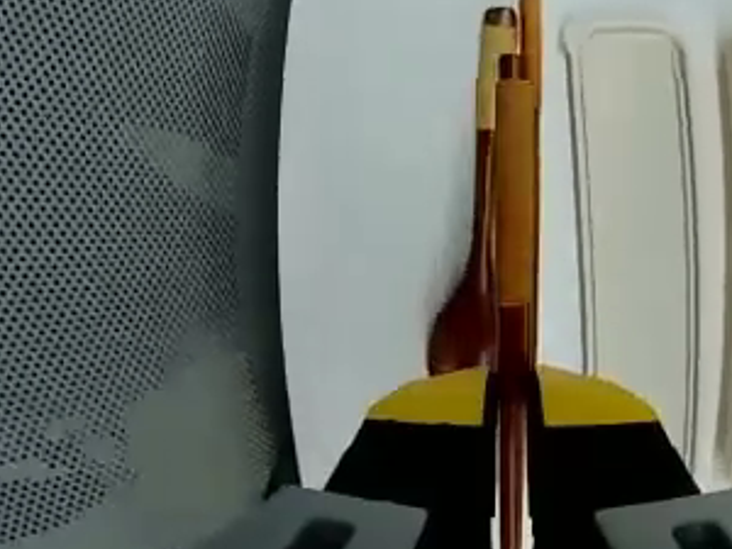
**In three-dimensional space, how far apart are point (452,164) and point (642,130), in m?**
It's about 0.086 m.

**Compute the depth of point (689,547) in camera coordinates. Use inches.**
About 2.2 in.

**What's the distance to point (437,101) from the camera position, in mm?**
About 210 mm.

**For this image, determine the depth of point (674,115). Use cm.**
18.9 cm, roughly.

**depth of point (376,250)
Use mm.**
It's 225 mm away.

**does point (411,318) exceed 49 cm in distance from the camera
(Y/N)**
N

